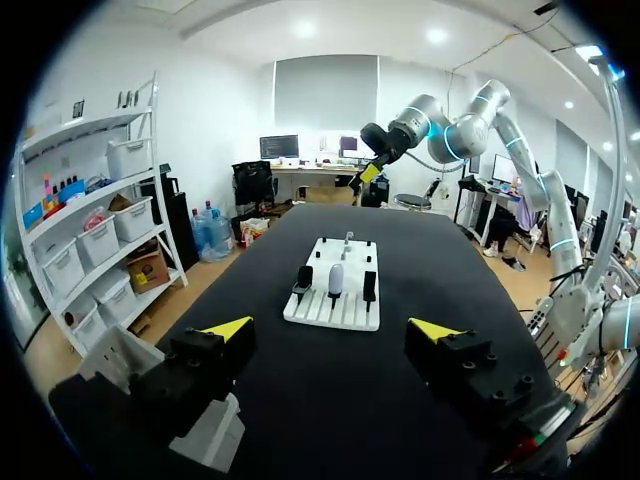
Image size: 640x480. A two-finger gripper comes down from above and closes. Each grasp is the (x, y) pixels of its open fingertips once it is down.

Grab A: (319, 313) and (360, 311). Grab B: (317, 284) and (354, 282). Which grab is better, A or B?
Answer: B

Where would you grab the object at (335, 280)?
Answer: [[322, 286], [348, 287]]

